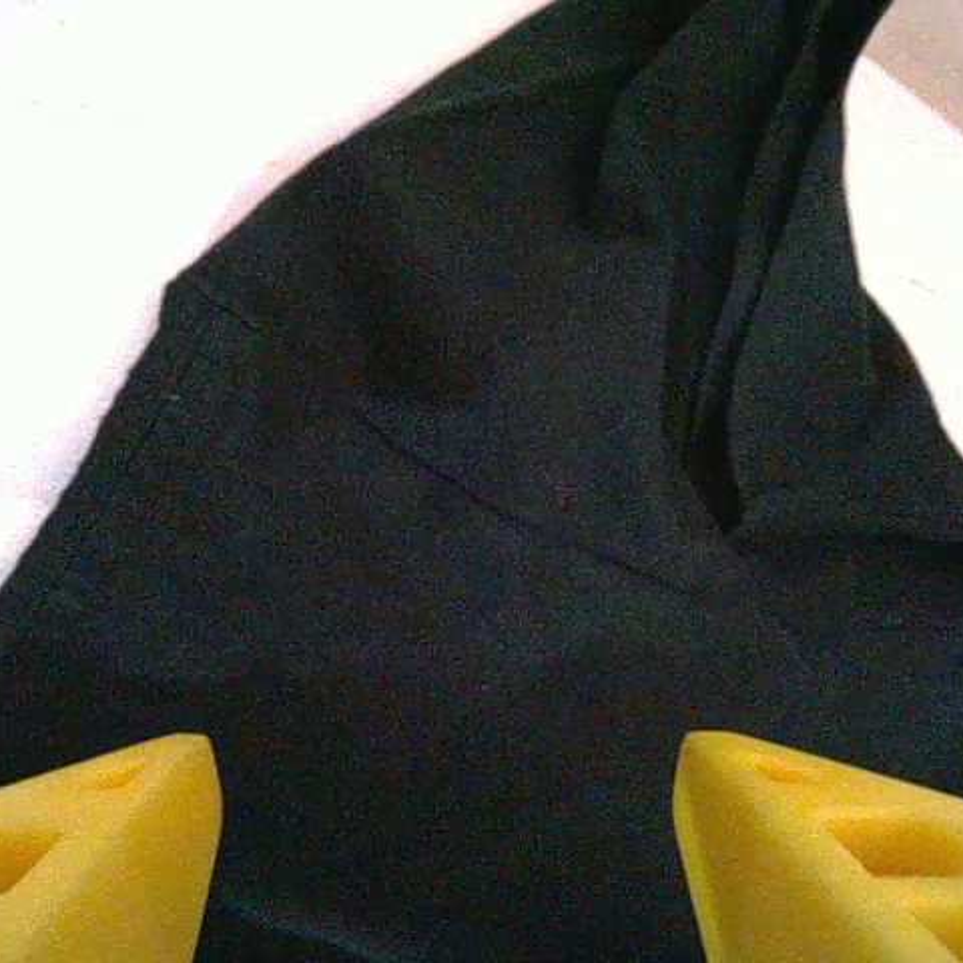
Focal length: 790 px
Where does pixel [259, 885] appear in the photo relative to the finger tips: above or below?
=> below
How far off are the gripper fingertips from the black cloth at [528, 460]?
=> 0.076 m
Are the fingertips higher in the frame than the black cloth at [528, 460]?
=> no
